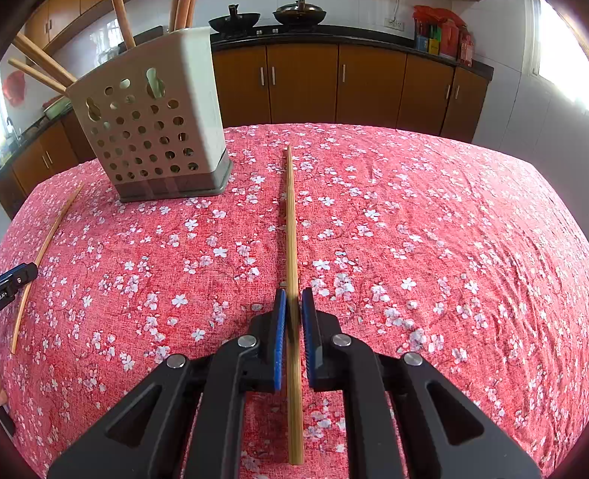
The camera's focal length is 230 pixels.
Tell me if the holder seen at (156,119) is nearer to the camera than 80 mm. No.
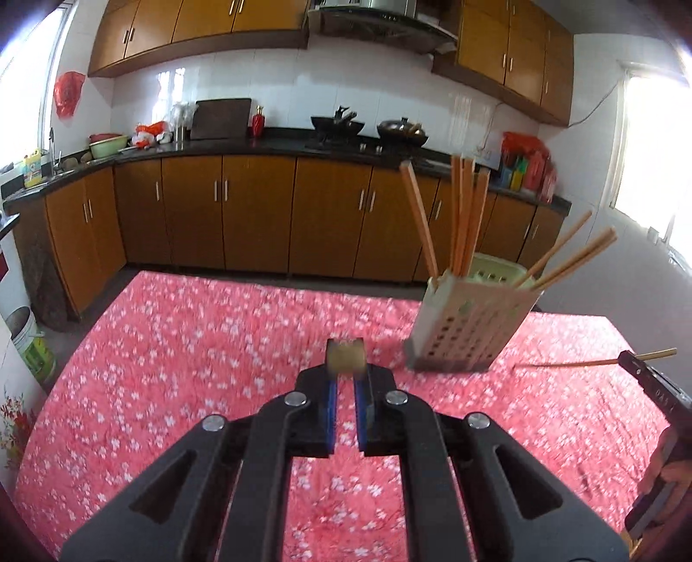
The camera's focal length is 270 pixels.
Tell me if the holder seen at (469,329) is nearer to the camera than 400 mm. Yes.
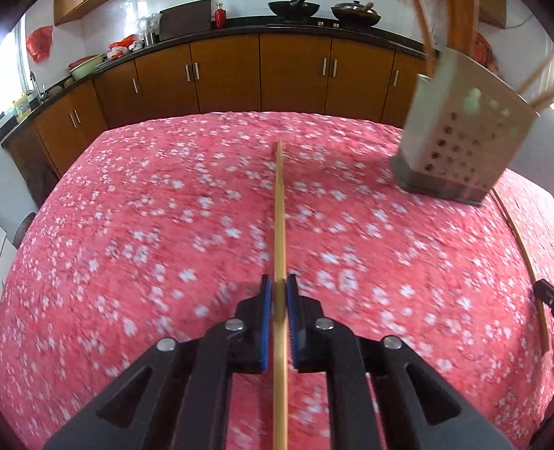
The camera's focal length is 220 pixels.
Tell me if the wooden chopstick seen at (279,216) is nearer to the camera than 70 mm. No.
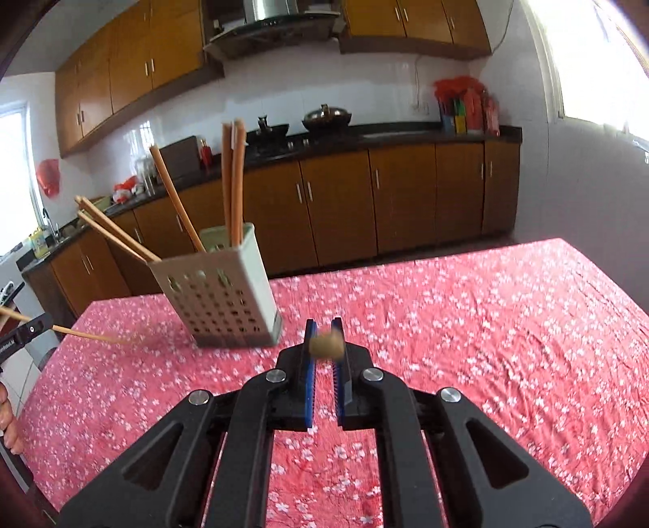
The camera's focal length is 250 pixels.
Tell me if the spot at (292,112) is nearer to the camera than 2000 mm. Yes.
